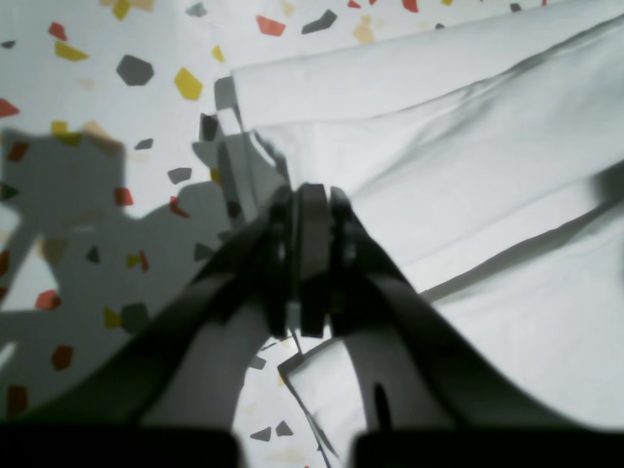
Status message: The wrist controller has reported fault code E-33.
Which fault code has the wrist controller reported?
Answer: The wrist controller has reported fault code E-33.
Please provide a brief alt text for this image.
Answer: Dark gripper over white fabric on a speckled surface
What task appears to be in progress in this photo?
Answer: Folding or arranging fabric
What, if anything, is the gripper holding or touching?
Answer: White fabric
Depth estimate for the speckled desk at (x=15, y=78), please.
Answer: 14.4cm
